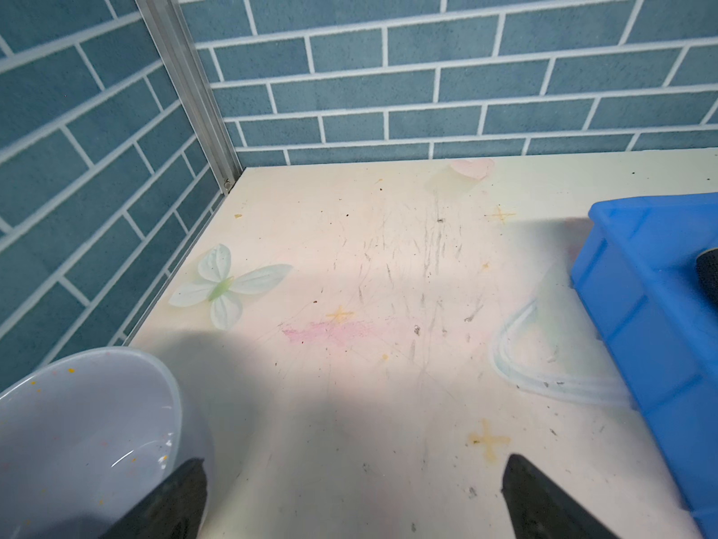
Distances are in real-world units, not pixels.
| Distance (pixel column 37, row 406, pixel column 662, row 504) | 331 millimetres |
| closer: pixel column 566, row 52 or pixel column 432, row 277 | pixel column 432, row 277 |
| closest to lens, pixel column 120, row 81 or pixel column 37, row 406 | pixel column 37, row 406 |
